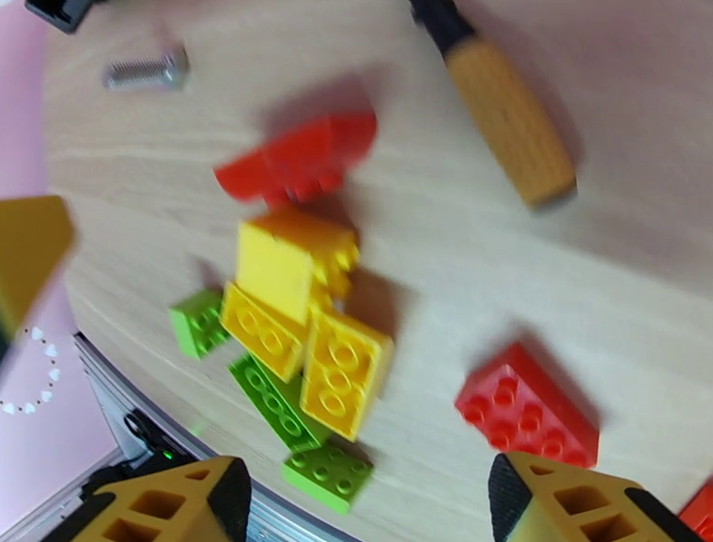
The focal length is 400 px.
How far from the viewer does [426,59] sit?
0.412 feet

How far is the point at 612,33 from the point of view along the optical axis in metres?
0.09

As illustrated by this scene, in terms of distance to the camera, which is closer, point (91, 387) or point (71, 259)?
point (71, 259)

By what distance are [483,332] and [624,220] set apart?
7.2 centimetres

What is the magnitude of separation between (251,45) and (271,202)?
3.30 inches

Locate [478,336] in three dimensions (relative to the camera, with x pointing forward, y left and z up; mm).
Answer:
(154, -49, -26)

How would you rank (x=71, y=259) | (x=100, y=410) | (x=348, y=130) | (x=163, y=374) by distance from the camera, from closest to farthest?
(x=348, y=130), (x=163, y=374), (x=71, y=259), (x=100, y=410)

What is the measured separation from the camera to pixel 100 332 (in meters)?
0.41

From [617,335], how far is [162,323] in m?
0.31

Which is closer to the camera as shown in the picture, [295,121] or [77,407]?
[295,121]

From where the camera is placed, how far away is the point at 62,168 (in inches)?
13.18

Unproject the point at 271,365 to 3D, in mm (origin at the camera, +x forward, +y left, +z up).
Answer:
(193, 43, -47)

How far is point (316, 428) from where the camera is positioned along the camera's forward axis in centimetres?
20.0

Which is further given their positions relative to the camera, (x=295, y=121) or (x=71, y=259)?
(x=71, y=259)

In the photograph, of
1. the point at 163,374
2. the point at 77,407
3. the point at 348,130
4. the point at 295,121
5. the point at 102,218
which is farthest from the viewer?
the point at 77,407

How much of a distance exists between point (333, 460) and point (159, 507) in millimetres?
163

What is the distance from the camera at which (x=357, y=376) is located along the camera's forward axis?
17.1 centimetres

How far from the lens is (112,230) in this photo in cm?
29.5

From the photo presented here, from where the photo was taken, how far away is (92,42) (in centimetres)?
23.6

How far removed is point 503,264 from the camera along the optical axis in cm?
13.9

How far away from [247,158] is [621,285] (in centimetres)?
14.5

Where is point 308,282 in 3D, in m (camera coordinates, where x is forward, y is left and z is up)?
(0.149, 0.018, -0.004)

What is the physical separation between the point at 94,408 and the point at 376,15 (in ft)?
2.53
